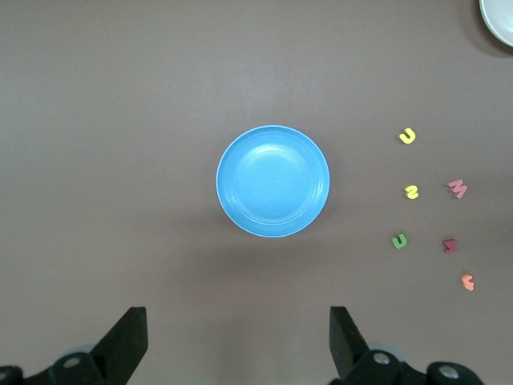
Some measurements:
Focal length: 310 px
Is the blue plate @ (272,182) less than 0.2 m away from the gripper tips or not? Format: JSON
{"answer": false}
